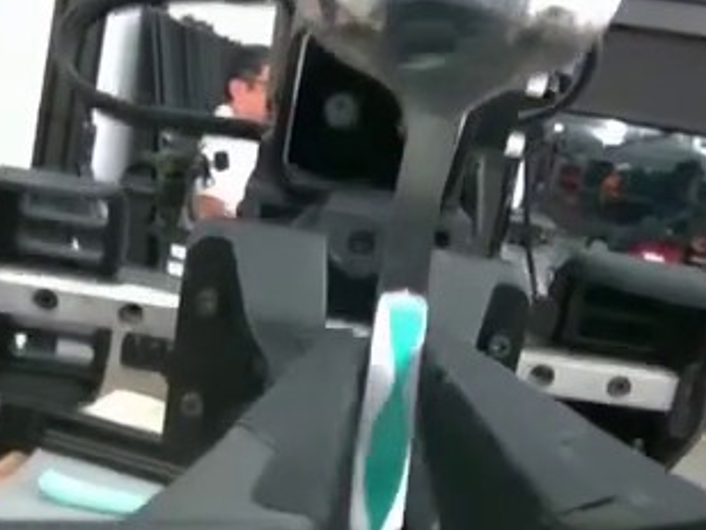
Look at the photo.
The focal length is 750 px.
Query: is pixel (3, 315) further away than 40 cm from cam
Result: No
Query: How far into the scene is pixel (63, 287), counting from the camera? Use a full sentence.
Result: The distance between the camera and pixel (63, 287) comes out to 17.1 cm.
Query: How much distance separates the camera from pixel (8, 398)? Use a full sentence.
Result: The estimated depth of pixel (8, 398) from the camera is 18.4 cm.
Query: Depth comparison between pixel (480, 49) and pixel (684, 283): which is farther? Use a full sentence.
Result: Of pixel (480, 49) and pixel (684, 283), the one sitting further away is pixel (684, 283).
Query: Which is closer to where the photo was taken from, pixel (399, 315) or pixel (583, 281)? Use a full sentence.
Result: For pixel (399, 315) versus pixel (583, 281), closer to the camera is pixel (399, 315).
Query: How far from pixel (684, 283) is pixel (583, 281)? Tell me briefly.
Result: From pixel (583, 281) to pixel (684, 283) it is 2.3 cm.
